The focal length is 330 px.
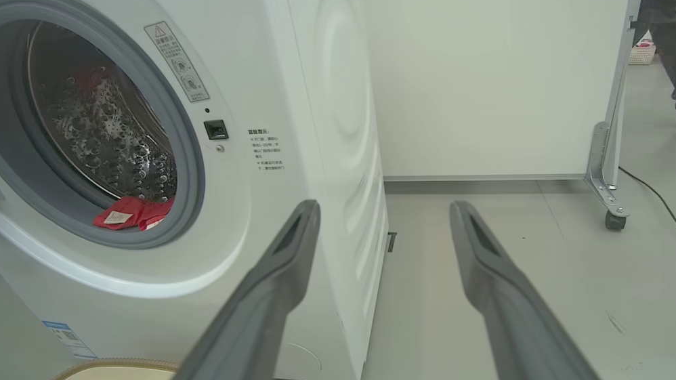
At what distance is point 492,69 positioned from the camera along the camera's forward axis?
800mm

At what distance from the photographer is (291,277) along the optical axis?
8.5 cm

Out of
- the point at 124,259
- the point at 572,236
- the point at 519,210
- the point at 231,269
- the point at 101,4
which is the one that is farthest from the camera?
the point at 519,210

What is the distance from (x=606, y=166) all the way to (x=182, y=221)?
1004 mm

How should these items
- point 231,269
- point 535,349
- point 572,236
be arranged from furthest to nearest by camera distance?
point 572,236 → point 231,269 → point 535,349

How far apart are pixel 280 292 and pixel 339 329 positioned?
0.414 m

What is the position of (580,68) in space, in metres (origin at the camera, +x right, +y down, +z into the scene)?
(0.575, -0.291, 0.747)

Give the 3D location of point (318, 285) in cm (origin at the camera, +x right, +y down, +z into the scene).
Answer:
(-2.6, 12.1, 41.8)

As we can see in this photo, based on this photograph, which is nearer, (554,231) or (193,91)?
(193,91)

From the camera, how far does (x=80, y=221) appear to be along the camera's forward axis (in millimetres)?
500

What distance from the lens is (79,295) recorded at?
544 millimetres

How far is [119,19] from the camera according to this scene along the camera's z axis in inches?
13.12

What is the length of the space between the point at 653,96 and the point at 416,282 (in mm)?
1723

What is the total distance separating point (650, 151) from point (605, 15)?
666 mm

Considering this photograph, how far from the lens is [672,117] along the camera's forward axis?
126.3 centimetres

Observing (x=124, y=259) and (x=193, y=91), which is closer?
(x=193, y=91)

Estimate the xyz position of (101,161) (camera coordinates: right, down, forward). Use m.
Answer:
(-0.402, -0.047, 0.596)

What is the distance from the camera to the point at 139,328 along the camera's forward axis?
1.818 ft

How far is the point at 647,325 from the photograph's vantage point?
1.696ft

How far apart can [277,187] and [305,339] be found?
25.6cm

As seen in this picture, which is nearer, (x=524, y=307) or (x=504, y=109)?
(x=524, y=307)

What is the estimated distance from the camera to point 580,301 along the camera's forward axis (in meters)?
0.594

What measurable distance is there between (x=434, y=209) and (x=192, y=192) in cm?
71.9
